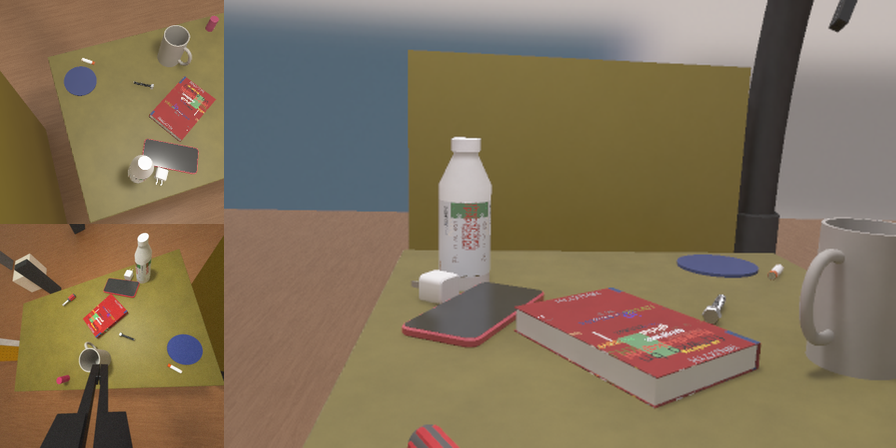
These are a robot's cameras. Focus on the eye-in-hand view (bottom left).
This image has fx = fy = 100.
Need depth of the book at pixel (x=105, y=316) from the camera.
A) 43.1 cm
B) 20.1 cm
A
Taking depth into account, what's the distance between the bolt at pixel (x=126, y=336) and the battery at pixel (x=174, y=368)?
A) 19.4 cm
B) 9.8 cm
A
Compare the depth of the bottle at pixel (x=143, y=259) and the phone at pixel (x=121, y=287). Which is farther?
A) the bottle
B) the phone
B
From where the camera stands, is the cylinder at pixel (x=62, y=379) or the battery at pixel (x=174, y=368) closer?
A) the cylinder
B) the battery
B
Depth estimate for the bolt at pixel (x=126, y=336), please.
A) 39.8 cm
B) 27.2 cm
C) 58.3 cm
A
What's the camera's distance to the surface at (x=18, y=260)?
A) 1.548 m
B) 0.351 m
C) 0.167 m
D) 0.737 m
A
